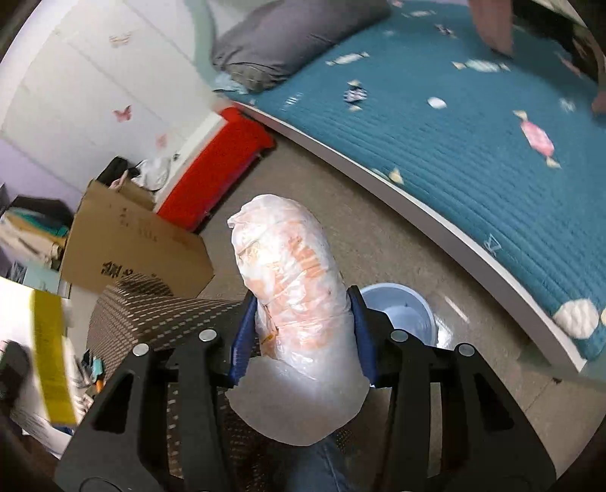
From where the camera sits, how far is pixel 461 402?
41mm

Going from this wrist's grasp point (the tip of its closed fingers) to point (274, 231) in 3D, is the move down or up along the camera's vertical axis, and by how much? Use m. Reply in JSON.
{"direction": "up", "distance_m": 0.037}

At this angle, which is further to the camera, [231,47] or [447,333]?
[231,47]

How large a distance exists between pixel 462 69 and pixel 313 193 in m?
0.83

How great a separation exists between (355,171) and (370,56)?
48.9 cm

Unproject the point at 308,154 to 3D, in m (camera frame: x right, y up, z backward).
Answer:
(0.020, 0.429, -1.219)

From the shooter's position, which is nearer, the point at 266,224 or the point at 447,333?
the point at 266,224

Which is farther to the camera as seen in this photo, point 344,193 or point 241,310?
point 344,193

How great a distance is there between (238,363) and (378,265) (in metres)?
0.79

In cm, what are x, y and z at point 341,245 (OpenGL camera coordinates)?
(14.7, -4.7, -91.5)

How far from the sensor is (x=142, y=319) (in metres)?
0.21

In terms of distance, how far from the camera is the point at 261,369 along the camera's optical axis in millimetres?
84

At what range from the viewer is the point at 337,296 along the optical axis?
0.10 m

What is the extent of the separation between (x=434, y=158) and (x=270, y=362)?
1.456ft

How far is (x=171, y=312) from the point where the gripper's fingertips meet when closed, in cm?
21.6

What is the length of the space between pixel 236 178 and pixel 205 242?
45.2 cm

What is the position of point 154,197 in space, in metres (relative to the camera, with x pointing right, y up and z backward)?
(-0.928, 0.225, -1.220)

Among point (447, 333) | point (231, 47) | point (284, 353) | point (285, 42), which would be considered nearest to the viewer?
point (284, 353)

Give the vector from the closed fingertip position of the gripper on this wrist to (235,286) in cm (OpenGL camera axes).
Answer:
(-35.2, -23.0, -99.8)

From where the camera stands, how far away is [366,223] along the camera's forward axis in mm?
893

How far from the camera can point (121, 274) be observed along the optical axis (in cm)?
88.8

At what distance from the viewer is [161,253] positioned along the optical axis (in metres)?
1.00

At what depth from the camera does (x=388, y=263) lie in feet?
2.59

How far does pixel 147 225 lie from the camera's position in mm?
1012

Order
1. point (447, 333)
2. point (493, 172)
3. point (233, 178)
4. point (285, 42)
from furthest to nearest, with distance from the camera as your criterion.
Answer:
point (233, 178) → point (285, 42) → point (447, 333) → point (493, 172)

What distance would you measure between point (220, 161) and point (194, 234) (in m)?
0.53

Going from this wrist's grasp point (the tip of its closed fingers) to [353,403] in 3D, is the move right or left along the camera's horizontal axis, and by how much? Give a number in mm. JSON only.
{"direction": "right", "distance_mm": 21}
